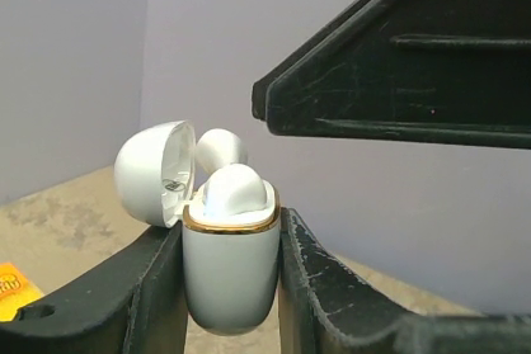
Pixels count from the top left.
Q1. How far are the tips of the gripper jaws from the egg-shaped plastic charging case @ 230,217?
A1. 39 millimetres

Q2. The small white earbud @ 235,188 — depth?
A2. 114 millimetres

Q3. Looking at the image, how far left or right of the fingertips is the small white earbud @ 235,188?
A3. 2 millimetres to the right

